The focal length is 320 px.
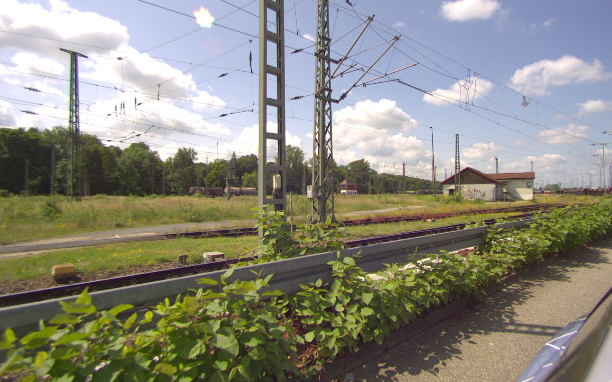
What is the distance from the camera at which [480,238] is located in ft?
18.3

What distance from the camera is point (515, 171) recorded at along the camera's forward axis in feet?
244

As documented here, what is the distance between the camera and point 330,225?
1276 cm

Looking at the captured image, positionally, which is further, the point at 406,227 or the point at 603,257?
the point at 406,227

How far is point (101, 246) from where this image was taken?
963 centimetres

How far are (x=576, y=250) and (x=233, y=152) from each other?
107 ft

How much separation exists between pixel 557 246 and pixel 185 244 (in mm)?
9635

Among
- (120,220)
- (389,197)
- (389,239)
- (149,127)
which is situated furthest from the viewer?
(389,197)

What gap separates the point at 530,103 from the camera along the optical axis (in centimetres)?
1818

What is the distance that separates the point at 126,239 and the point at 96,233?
3.04 m

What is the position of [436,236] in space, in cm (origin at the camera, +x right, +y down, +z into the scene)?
(539, 190, 1267)

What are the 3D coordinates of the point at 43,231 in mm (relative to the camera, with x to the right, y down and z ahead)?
(-10903, 1794, 13346)

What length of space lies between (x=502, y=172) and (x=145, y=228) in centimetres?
8208

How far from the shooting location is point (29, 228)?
44.2 ft

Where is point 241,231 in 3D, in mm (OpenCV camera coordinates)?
(-2661, 1879, 13952)

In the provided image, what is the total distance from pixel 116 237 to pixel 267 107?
11.2 m

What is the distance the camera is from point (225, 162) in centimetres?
3580

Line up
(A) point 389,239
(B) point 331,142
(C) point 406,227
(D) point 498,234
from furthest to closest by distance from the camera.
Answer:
1. (C) point 406,227
2. (B) point 331,142
3. (A) point 389,239
4. (D) point 498,234

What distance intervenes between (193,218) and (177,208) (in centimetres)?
144

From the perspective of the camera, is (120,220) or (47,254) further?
(120,220)

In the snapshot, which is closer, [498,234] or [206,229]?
[498,234]

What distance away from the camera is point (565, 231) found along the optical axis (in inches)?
273

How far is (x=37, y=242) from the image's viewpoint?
11.1m
